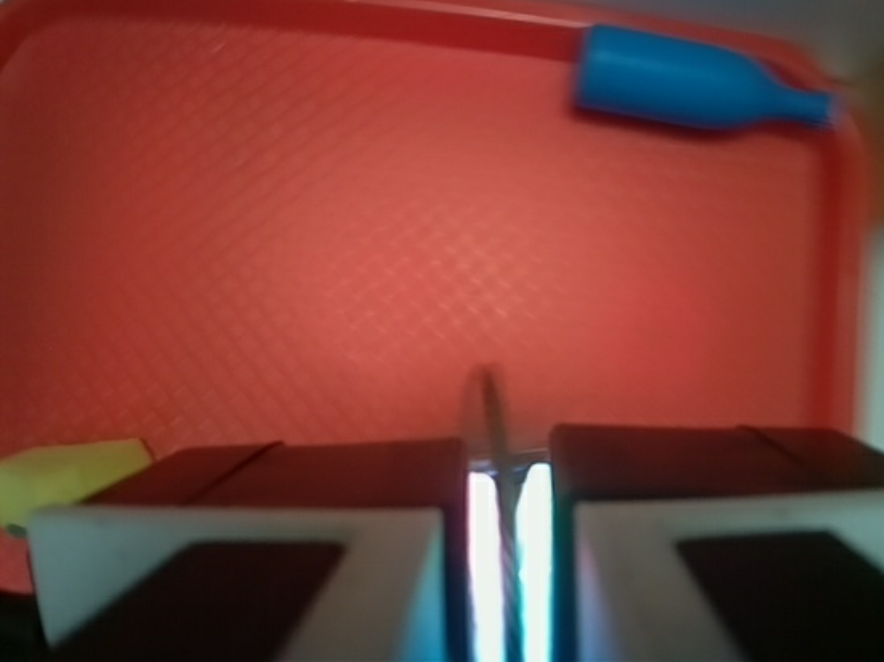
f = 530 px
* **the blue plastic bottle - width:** 34 mm.
